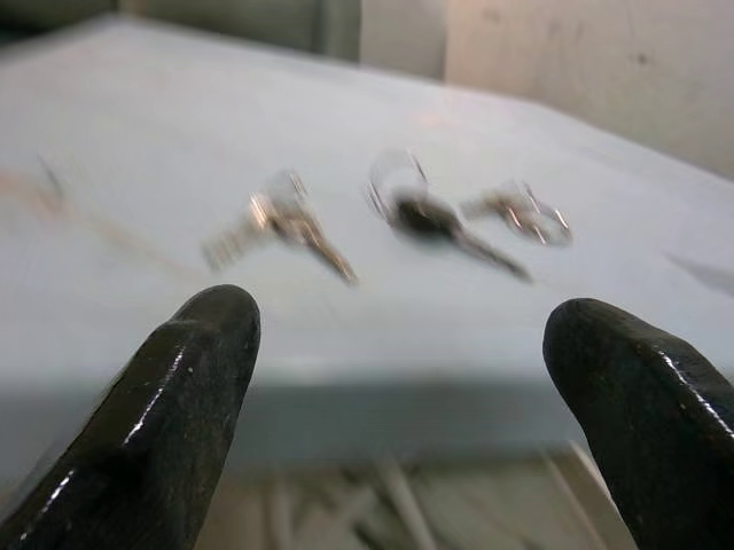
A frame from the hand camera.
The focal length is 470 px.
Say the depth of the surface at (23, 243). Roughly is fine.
approx. 7in
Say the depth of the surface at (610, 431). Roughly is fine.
approx. 3in
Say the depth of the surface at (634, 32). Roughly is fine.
approx. 37in
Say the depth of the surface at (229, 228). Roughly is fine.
approx. 8in
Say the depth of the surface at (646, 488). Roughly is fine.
approx. 3in
